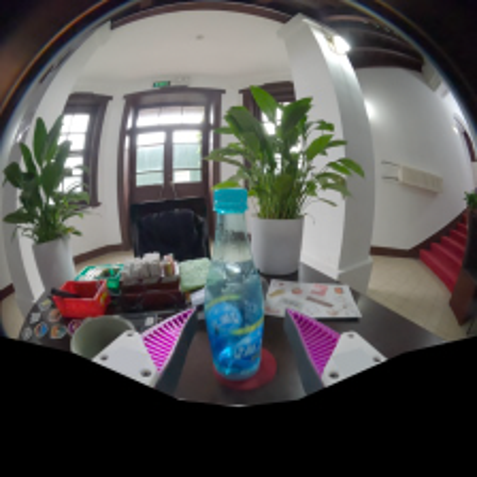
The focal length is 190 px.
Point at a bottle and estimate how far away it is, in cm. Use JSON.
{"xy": [235, 299], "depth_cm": 15.9}
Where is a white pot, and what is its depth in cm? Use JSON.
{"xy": [275, 243], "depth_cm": 48.5}
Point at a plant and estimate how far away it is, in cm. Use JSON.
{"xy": [290, 162], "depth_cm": 46.9}
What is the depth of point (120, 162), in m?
2.684
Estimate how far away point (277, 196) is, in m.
0.487
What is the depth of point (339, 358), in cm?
6.5
